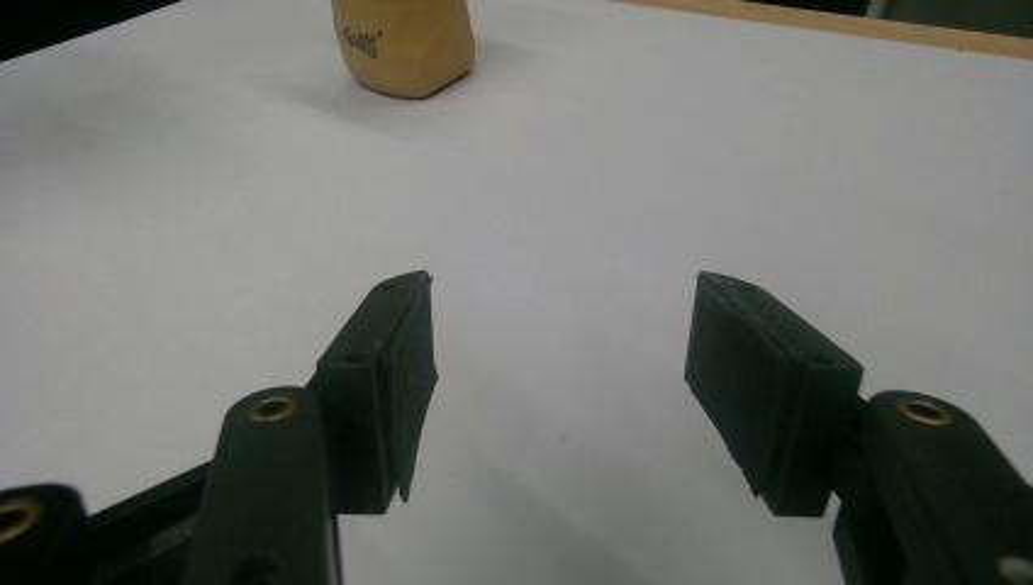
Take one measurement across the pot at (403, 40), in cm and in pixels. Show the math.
True span ≈ 7.7 cm
Edge pixels: (342, 49), (473, 49)
Apparent span = 473 - 342 = 131 px
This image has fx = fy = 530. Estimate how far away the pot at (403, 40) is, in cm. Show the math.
Distance = focal length * true span / apparent span = 530 * 7.7 / 131 = 31.2 cm
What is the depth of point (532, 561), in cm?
13.2
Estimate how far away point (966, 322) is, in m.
0.167
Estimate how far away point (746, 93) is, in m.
0.284
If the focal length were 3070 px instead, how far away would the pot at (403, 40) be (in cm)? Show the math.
Distance = focal length * true span / apparent span = 3070 * 7.7 / 131 = 180.5 cm
